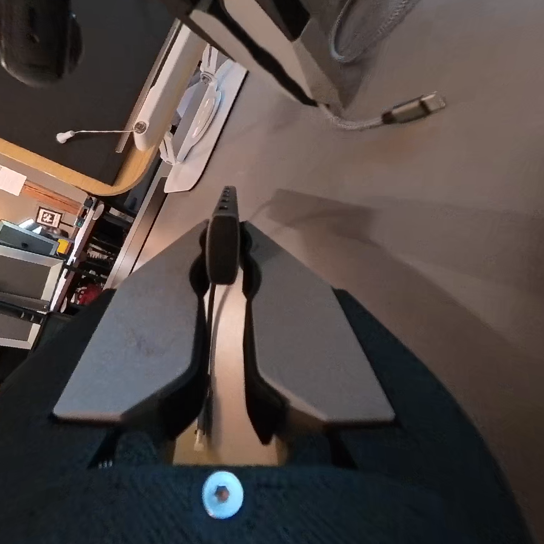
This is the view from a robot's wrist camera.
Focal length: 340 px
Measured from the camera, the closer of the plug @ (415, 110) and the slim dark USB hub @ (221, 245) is the slim dark USB hub.
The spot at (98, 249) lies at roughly 284.4 cm from the camera.
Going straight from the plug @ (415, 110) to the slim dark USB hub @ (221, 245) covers 13.2 cm.
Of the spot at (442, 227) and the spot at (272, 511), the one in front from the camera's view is the spot at (272, 511).
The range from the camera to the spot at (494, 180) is 13.4 cm.
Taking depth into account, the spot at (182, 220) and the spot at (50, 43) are 29.0 cm apart.
